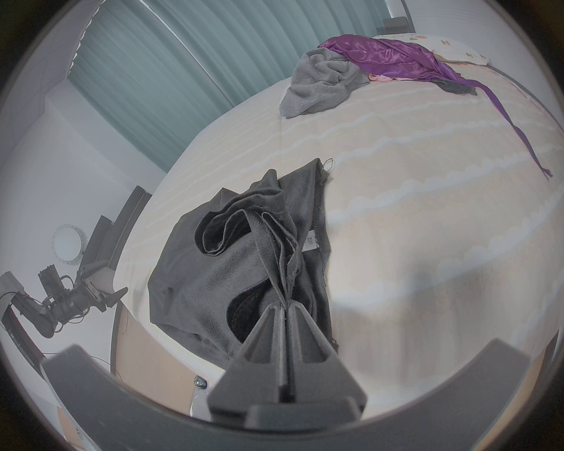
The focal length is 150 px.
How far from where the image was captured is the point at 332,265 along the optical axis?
0.119 m

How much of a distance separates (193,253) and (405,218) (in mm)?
224

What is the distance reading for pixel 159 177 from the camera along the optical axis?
1941 millimetres

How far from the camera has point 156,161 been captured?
1867mm

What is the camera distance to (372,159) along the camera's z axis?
0.489 ft

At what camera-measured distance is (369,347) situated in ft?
0.248

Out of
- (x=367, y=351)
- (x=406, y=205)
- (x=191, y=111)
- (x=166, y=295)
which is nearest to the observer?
(x=367, y=351)

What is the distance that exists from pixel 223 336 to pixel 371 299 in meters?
0.119

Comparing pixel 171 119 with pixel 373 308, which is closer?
pixel 373 308

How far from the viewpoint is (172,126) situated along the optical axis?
1.420m

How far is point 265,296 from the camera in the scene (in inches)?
4.35

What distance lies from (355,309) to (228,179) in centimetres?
29.3

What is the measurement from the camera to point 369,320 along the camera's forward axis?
85 millimetres

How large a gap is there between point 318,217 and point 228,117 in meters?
1.029

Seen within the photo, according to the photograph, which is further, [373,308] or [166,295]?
[166,295]

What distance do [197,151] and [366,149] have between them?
78.7cm

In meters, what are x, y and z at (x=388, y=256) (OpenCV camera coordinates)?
(0.080, 0.023, 0.099)

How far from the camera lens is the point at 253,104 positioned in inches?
26.79

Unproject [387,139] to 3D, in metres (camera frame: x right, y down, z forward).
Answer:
(0.132, -0.108, 0.151)

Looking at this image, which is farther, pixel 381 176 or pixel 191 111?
pixel 191 111

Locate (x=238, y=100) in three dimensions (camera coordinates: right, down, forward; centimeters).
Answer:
(-43.5, -125.0, 121.9)

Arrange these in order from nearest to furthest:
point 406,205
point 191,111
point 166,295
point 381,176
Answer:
1. point 406,205
2. point 381,176
3. point 166,295
4. point 191,111

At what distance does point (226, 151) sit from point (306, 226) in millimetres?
382
